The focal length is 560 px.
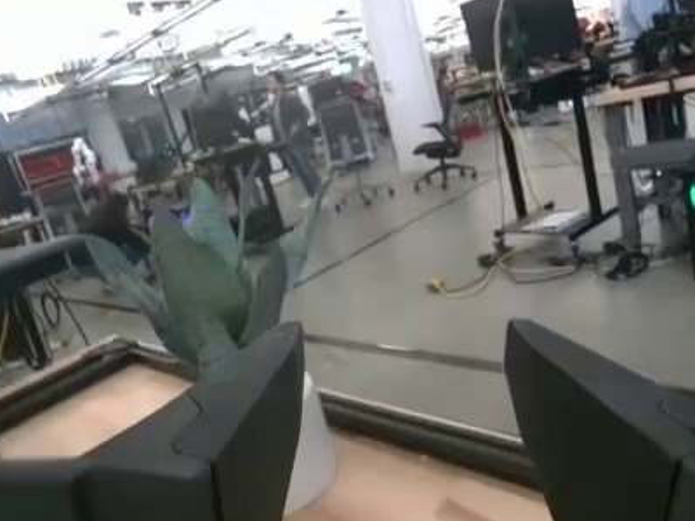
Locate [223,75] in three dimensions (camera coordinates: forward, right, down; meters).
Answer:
(5.400, -1.198, -1.787)

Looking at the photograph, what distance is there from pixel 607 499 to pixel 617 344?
2369 mm

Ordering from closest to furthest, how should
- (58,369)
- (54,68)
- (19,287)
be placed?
(58,369)
(19,287)
(54,68)

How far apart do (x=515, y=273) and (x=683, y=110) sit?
1.17 metres

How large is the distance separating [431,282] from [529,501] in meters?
3.08

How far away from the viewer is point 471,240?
3.94m

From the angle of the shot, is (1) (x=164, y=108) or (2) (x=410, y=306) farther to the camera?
(1) (x=164, y=108)

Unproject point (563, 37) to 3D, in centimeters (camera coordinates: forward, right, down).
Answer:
(304.6, 118.8, -122.6)

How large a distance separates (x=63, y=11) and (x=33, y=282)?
4.83 meters

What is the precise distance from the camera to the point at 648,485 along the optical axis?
0.216ft

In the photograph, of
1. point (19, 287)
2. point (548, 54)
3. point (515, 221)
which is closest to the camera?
point (19, 287)

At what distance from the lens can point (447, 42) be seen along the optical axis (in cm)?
535.3

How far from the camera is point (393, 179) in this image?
5.87 metres

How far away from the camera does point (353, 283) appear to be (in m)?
3.80

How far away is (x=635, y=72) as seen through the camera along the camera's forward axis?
283.9 centimetres

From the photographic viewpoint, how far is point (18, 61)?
16.097ft

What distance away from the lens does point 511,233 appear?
3.38 m

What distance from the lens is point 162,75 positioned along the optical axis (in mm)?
5335

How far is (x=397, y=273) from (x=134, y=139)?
2984 mm

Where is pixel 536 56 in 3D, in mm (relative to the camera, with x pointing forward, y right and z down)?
(3110, 1055, -1142)

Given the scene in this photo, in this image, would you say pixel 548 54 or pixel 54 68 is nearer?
pixel 548 54

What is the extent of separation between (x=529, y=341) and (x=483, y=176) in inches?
220.15

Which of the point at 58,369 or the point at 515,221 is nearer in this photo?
the point at 58,369
